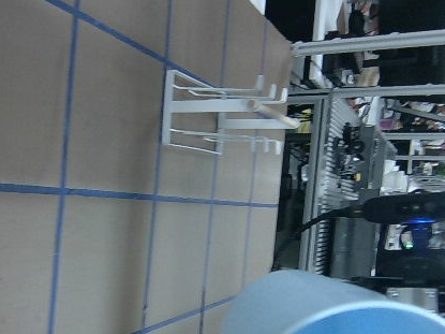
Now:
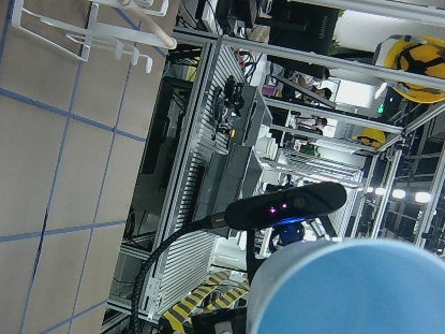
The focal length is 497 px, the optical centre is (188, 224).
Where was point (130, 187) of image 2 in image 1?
[269, 251]
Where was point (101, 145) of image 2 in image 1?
[240, 220]
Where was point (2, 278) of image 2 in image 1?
out of view
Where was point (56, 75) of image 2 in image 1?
[198, 172]
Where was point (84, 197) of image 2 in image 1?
[231, 269]
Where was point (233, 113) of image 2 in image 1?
[355, 158]
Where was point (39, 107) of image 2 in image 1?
[188, 203]
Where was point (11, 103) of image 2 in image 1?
[168, 205]
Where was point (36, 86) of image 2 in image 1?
[185, 186]
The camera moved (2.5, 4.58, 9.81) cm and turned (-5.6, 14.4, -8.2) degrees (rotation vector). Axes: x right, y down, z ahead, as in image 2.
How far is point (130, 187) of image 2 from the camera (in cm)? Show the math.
Same point in image 1: (269, 251)
Lens distortion: small
Without the rotation = (269, 251) rotated by (5.6, -14.4, 8.2) degrees = (142, 205)
Shift in y = 205 - 187 = 18 px
Pixels from centre = 205 - 224 = -19 px
Depth = (focal length * move down - pixels from centre * move ahead) / shift = (497 * 4.58 - (-19) * 9.81) / 18 = (2276.26 - (-186.39)) / 18 = 2462.65 / 18 = 136.8 cm
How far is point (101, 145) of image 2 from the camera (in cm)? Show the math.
Same point in image 1: (240, 220)
Lens distortion: small
Without the rotation = (240, 220) rotated by (5.6, -14.4, 8.2) degrees = (118, 170)
Shift in y = 170 - 145 = 25 px
Pixels from centre = 170 - 224 = -54 px
Depth = (focal length * move down - pixels from centre * move ahead) / shift = (497 * 4.58 - (-54) * 9.81) / 25 = (2276.26 - (-529.74)) / 25 = 2806 / 25 = 112.2 cm
